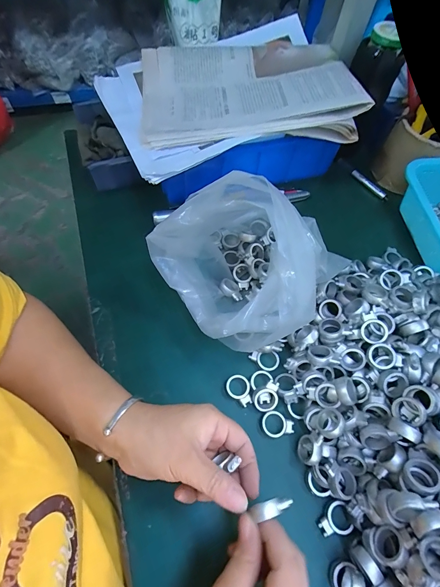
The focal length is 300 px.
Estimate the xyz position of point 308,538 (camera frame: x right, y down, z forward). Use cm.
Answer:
(8.2, 22.6, 27.6)

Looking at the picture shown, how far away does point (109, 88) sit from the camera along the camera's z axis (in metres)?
0.423

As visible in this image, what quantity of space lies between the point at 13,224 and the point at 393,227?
1559mm

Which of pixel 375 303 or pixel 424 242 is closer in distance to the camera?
pixel 375 303

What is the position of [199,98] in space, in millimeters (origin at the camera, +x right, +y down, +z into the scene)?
(-28, -258, 396)

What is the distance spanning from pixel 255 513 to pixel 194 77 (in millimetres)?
501

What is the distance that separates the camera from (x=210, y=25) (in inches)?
44.84

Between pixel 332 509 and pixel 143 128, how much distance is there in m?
0.467

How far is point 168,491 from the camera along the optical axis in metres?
0.283

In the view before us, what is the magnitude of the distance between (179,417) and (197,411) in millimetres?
17

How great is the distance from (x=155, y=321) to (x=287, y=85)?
1.141 ft

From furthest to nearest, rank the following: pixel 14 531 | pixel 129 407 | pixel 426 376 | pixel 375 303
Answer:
pixel 375 303 > pixel 426 376 > pixel 129 407 > pixel 14 531

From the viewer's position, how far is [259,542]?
0.700ft

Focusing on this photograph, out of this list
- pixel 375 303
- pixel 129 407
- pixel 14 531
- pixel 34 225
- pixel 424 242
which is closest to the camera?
pixel 14 531

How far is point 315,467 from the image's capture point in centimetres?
28.6

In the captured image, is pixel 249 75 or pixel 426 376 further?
pixel 249 75

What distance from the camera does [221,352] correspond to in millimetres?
348

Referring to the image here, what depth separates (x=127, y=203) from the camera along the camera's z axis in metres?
0.448

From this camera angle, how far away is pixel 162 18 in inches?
57.71

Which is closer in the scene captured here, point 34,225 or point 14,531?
point 14,531

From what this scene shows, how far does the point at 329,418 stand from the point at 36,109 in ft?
8.402

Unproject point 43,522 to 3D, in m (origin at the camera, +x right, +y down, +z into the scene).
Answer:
(-0.105, 0.137, 0.179)

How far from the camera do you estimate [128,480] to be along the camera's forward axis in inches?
11.31
